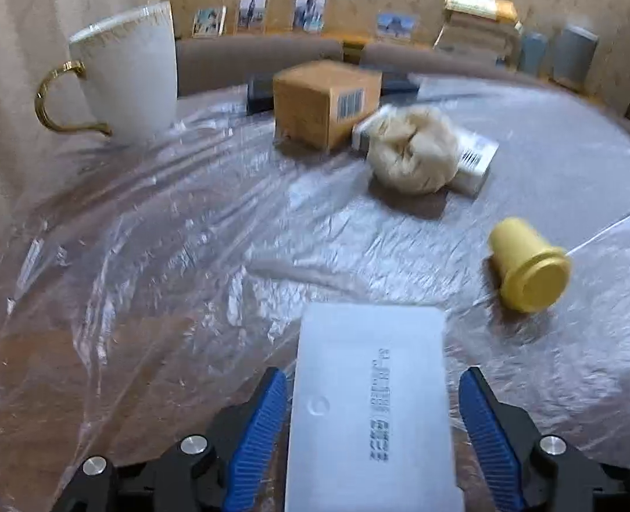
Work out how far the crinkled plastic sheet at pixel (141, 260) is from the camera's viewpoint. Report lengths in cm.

About 18.3 centimetres from the camera.

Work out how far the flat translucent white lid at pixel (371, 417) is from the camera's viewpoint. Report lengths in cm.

About 10.9 centimetres from the camera.

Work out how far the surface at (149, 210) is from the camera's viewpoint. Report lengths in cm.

About 21.2 centimetres from the camera.

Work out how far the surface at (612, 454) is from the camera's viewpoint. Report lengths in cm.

About 9.6 centimetres from the camera.

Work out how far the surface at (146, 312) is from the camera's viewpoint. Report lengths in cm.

About 16.0 centimetres from the camera.

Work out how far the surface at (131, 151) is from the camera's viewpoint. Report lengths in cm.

About 26.6 centimetres from the camera.

